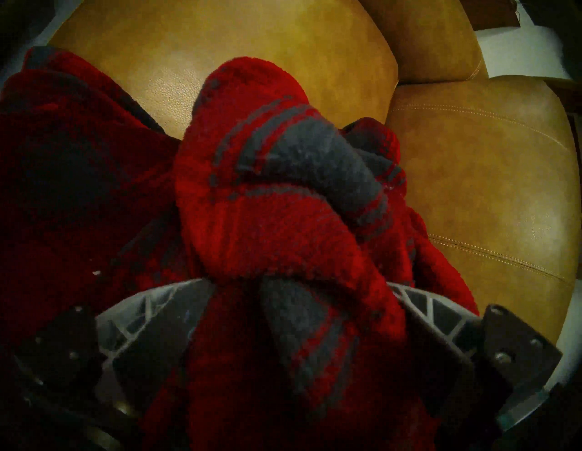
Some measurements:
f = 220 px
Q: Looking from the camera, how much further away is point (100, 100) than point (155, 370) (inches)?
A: Approximately 3.3 in
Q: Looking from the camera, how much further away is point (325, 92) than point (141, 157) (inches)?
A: Approximately 6.7 in
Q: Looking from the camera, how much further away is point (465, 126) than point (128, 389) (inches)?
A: Approximately 13.1 in
